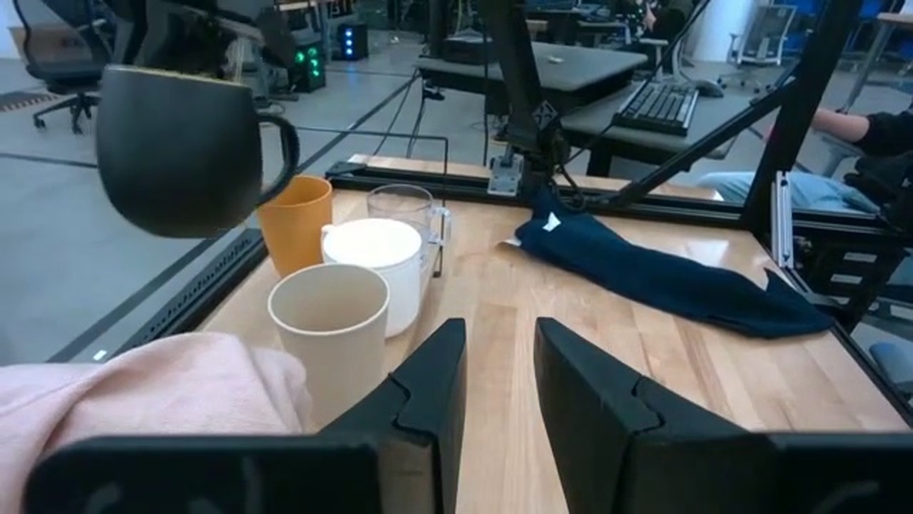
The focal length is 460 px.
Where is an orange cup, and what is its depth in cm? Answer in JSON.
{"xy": [296, 213], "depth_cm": 44.6}
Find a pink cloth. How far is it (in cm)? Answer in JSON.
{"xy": [194, 384], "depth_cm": 18.8}
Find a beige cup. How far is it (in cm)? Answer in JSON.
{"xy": [328, 301], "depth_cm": 35.4}
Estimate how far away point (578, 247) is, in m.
0.635
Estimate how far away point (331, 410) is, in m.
0.342
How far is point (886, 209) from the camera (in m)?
0.772
